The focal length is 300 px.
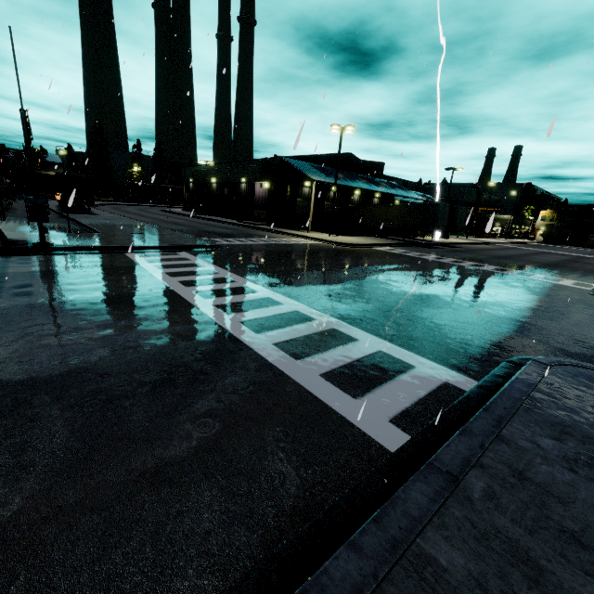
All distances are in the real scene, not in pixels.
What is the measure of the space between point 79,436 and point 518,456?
511 centimetres

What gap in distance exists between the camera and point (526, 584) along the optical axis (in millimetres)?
2203

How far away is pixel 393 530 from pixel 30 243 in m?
16.8

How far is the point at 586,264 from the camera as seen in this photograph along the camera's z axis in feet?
96.2

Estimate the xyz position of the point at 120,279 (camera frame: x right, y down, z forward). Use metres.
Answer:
(-5.82, -0.57, 9.78)

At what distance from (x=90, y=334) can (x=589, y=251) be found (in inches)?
2941

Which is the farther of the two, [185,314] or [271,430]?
[185,314]

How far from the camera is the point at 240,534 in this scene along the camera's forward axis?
8.56ft

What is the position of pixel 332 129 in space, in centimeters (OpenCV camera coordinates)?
(330, -1546, 2741)

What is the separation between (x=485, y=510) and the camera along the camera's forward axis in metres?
2.75

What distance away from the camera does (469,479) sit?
3.06 m

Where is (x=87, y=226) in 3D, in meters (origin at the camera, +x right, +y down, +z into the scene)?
(-14.74, -4.94, 20.92)

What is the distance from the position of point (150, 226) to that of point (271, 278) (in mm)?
16847

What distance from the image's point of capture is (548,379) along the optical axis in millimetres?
5285

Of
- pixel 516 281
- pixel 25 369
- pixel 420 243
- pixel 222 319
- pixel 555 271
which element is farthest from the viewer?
pixel 420 243

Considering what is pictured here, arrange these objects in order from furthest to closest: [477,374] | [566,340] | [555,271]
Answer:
[555,271]
[566,340]
[477,374]

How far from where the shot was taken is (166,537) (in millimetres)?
2529

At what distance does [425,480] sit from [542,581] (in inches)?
38.4

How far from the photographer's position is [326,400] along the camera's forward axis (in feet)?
14.9

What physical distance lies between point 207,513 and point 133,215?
41.5 metres

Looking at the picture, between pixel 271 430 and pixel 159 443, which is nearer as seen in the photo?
pixel 159 443

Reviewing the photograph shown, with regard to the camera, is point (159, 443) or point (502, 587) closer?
point (502, 587)

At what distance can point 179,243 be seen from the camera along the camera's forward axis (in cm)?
1672
